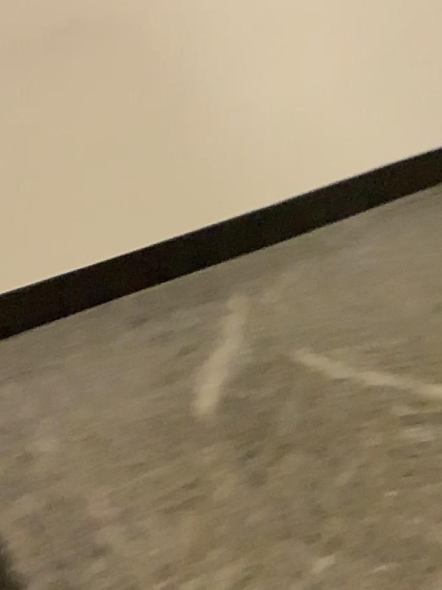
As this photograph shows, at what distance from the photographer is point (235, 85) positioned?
1836 mm

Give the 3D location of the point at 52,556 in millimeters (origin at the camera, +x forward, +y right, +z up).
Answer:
(1581, -231, -363)

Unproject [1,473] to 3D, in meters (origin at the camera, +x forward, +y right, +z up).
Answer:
(1.70, -0.33, -0.26)

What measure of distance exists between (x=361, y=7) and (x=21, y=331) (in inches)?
31.5

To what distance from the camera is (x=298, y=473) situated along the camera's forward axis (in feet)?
5.53

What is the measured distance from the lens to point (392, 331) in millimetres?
1916

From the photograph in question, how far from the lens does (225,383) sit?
6.01ft

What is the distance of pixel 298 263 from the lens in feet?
6.75

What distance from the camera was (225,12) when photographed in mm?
1735

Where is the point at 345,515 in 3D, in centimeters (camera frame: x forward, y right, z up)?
(163, 18, -32)

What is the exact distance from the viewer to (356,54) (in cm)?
192

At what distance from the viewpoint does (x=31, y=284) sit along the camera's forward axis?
1.88 m

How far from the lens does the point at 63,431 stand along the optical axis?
5.79ft
